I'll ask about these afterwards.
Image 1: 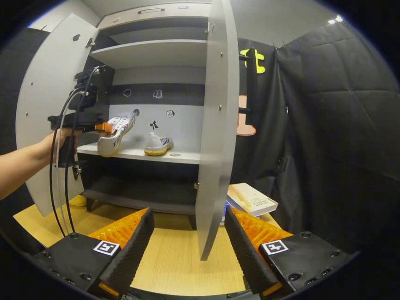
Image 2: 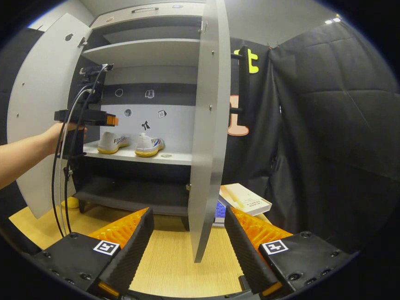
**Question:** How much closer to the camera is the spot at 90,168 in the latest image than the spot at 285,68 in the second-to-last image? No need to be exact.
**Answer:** 33 centimeters

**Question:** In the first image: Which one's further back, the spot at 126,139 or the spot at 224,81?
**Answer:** The spot at 126,139

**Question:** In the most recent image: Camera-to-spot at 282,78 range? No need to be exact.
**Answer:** 87 centimeters

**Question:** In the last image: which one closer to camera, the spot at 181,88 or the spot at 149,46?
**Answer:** The spot at 149,46

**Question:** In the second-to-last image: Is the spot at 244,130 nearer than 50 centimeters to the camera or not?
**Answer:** No

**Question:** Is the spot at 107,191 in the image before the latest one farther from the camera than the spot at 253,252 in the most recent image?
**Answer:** Yes

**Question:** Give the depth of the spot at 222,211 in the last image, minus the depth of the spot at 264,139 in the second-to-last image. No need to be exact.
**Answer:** -43 centimeters

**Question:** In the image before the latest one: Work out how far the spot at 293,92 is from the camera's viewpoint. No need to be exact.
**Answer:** 83 centimeters

